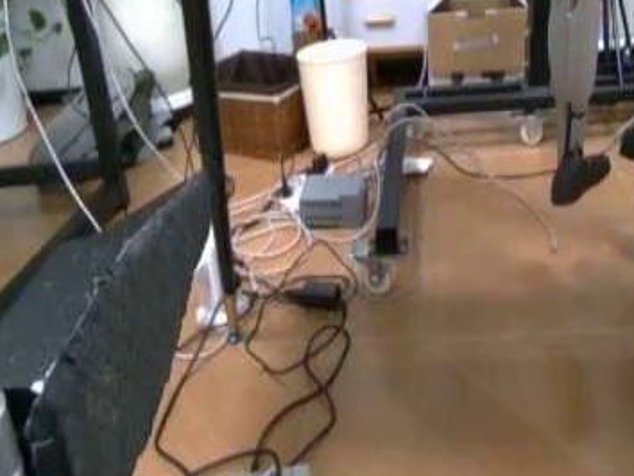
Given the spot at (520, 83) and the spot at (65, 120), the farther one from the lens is the spot at (65, 120).
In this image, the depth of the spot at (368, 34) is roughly two hundred thirty-three centimetres.
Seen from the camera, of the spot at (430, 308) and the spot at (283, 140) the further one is the spot at (283, 140).
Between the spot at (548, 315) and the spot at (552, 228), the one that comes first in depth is the spot at (548, 315).
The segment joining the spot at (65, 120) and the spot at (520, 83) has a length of one hundred sixty-four centimetres.
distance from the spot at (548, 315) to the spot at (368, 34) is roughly one hundred thirty-eight centimetres
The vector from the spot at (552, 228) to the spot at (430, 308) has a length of forty-two centimetres.
